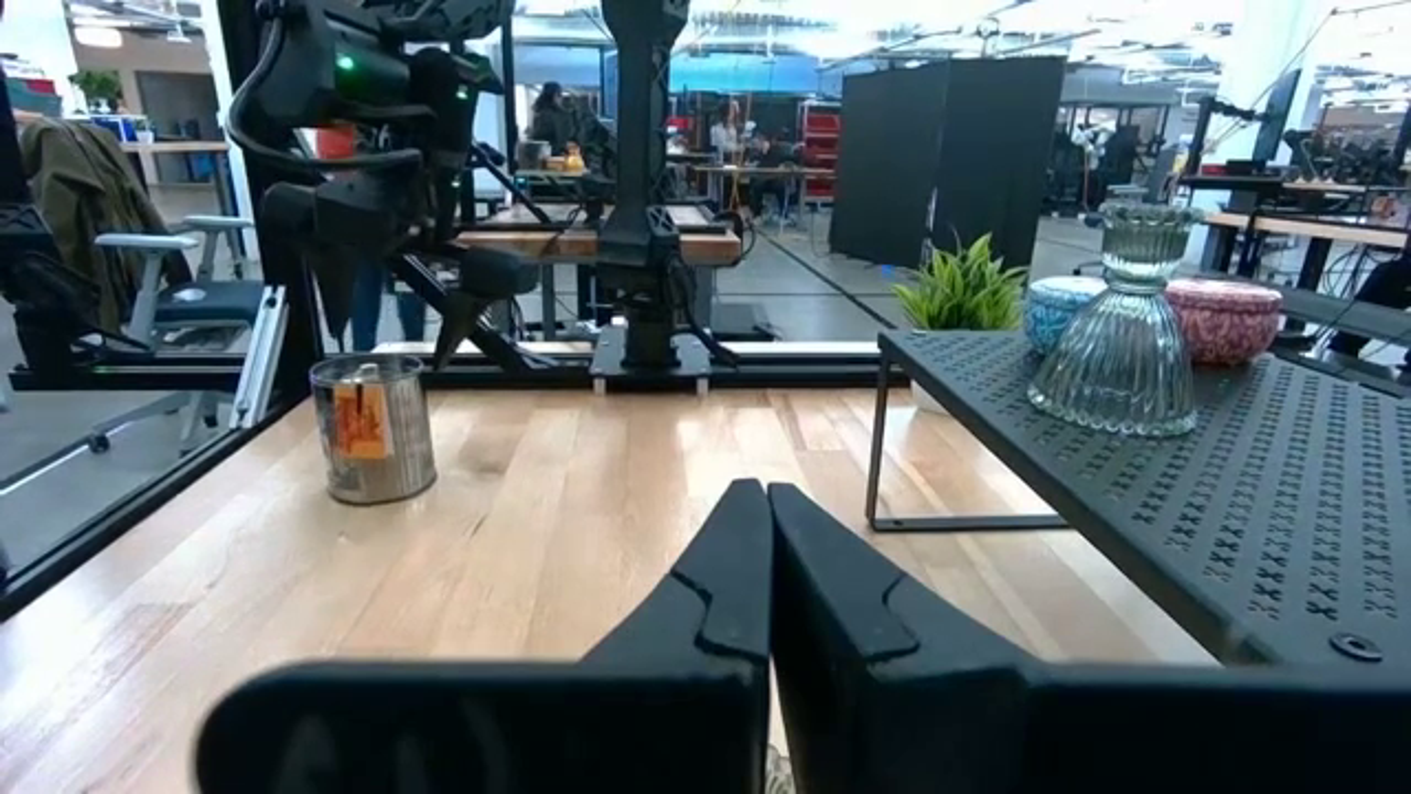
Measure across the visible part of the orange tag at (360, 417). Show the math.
True span: about 5.2 cm
Endpoints: (359, 384), (363, 456)
Span in the image = sqrt((363 - 359)^2 + (456 - 384)^2) = 72 px
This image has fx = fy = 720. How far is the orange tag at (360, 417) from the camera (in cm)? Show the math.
Distance from the camera = focal length * true span / span in the image = 720 * 5.2 / 72 = 52.0 cm
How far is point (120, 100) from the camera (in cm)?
378.2
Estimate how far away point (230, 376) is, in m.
0.729
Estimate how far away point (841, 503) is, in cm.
53.0
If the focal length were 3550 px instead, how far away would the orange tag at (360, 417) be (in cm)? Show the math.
Distance from the camera = focal length * true span / span in the image = 3550 * 5.2 / 72 = 256.4 cm
